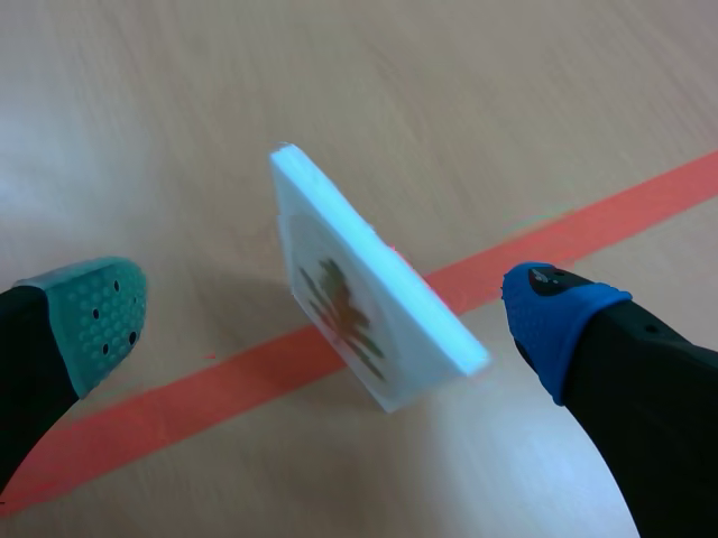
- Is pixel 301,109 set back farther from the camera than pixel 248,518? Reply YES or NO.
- YES
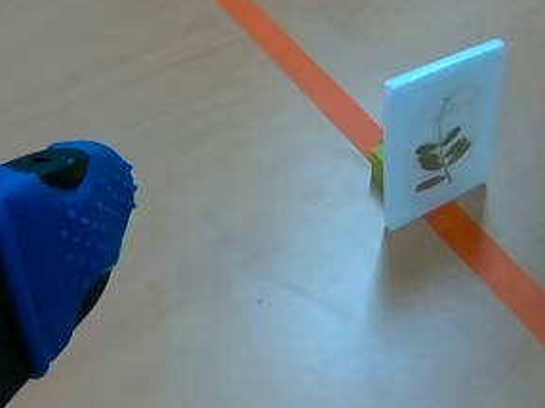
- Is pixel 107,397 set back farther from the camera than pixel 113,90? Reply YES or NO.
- NO
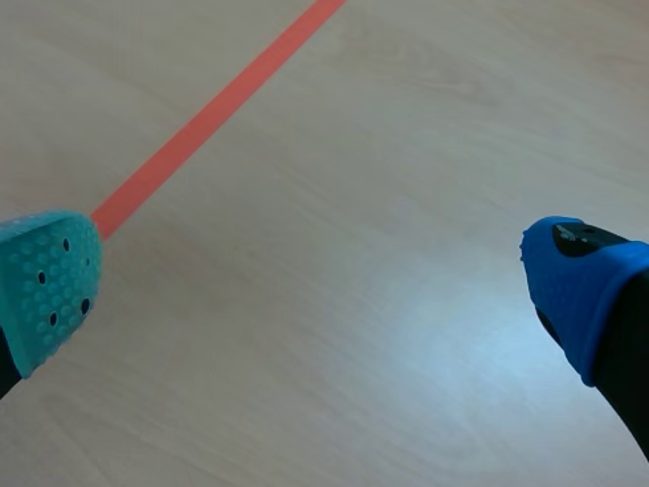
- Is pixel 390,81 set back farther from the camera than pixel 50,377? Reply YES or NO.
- YES
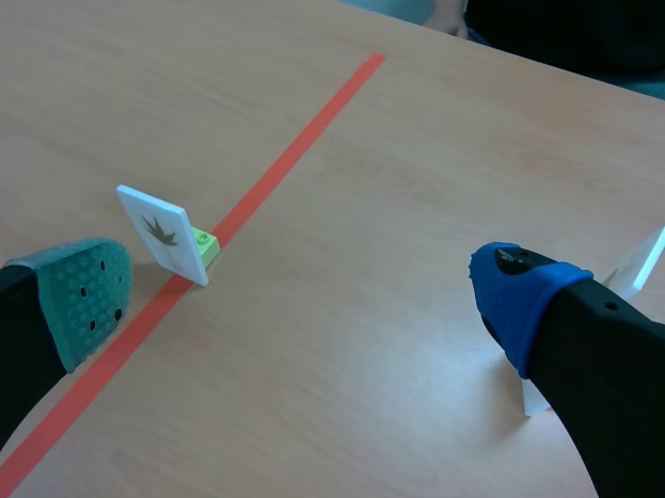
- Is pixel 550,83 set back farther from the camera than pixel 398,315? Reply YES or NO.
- YES
